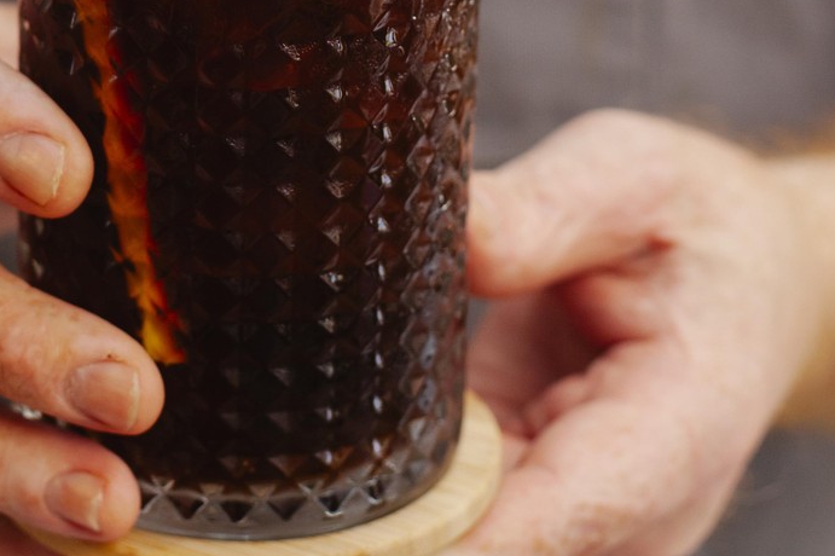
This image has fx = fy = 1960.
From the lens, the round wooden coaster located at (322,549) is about 36.9 cm away.
